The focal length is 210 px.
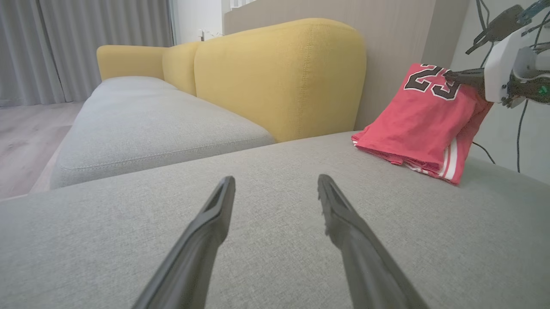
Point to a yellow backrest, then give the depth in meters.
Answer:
(279, 77), 0.675 meters

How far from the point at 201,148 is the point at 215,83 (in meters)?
0.729

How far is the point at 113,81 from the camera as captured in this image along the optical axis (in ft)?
5.605

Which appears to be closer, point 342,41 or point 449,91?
point 449,91

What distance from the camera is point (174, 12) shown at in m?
2.809

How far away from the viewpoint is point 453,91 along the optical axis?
0.334 meters

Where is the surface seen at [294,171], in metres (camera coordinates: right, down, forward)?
(0.030, 0.011, 0.321)

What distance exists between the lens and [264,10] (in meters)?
1.204

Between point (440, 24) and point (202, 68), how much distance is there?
1189 millimetres

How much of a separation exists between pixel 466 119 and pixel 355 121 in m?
0.500

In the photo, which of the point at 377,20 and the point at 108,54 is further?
the point at 108,54

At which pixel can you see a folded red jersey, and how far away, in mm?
(413, 124), 363 mm

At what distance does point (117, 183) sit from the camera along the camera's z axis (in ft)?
0.929

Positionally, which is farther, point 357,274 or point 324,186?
point 324,186

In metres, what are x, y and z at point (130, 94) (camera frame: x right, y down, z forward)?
(-0.725, -0.347, 1.032)

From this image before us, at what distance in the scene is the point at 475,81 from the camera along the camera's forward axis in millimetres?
309

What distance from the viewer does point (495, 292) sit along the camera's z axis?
0.168 m

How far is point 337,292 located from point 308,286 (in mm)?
22

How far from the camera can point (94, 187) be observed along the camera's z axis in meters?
0.275
